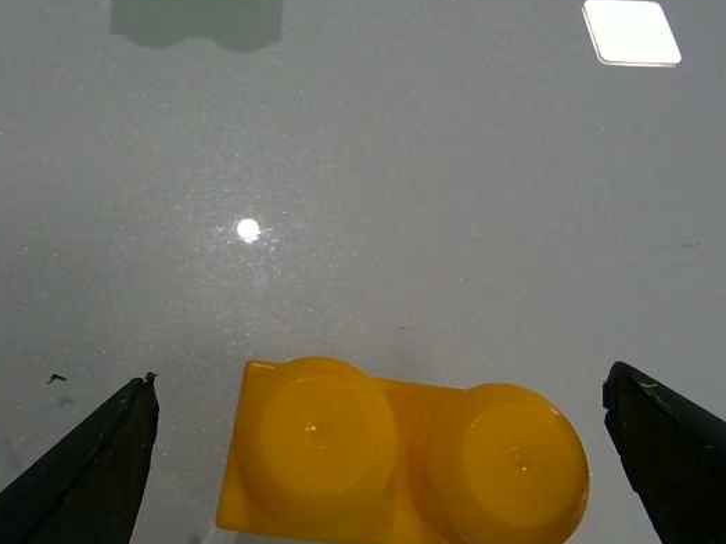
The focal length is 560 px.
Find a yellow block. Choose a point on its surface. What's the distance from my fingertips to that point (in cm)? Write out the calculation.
Where the fingertips would meet: pixel (363, 369), depth ≈ 10.2 cm
Yellow block: pixel (408, 458), depth ≈ 9.2 cm
Forward = object depth − fingertip depth = 9.2 − 10.2 = -1.0 cm
Right of the fingertips ≈ 0.7 cm
Down from the fingertips ≈ 1.3 cm
Distance = √(forward² + right² + down²) = √((-1.0)² + 0.7² + 1.3²) = 1.8 cm
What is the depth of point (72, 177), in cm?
17.7
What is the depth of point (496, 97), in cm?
20.2
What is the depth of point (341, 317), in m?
0.16
